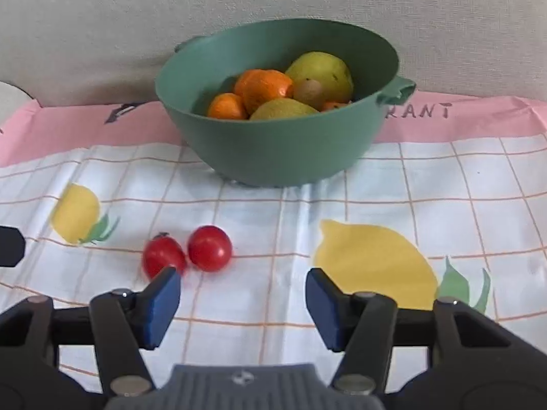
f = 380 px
[request] 2cm: is the stemless tomato at (x=208, y=246) wider than that? Answer yes or no.
[reply] yes
[request] Estimate the true distance between the stemless tomato at (x=208, y=246) and the green bowl at (x=307, y=149).
[reply] roughly 8.9cm
